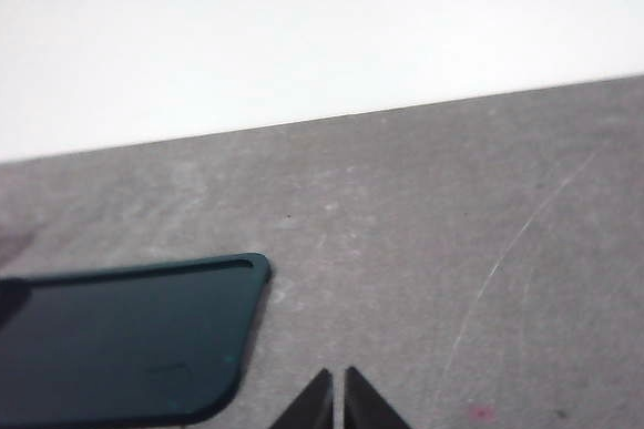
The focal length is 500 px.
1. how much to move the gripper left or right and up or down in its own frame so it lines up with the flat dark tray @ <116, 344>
14.9 centimeters to the left, 10.2 centimeters down
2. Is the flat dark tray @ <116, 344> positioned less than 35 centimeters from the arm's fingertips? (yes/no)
yes
